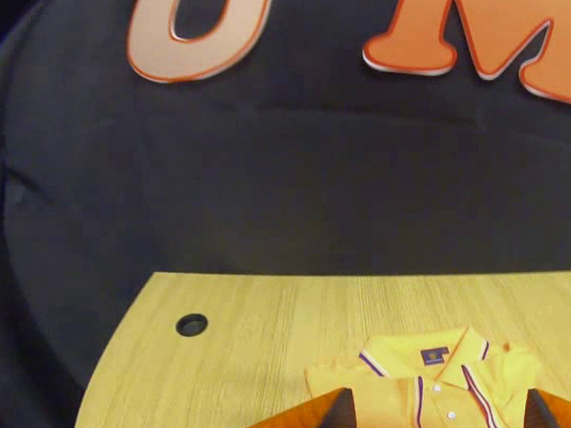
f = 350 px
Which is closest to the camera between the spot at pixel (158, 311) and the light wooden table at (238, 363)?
The light wooden table at (238, 363)
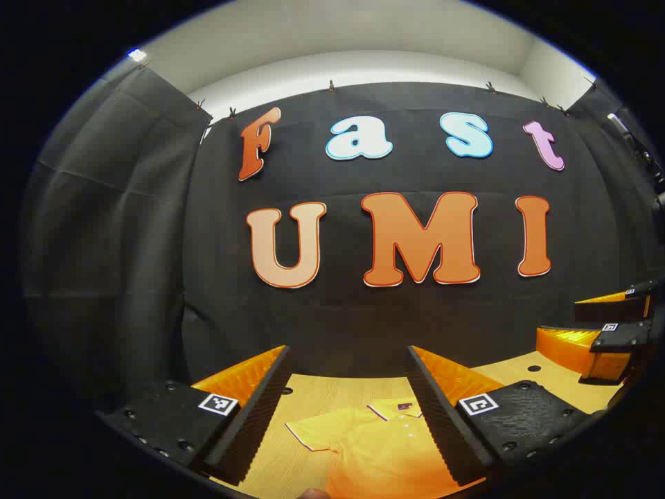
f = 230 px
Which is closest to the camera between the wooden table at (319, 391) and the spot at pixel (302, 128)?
The wooden table at (319, 391)
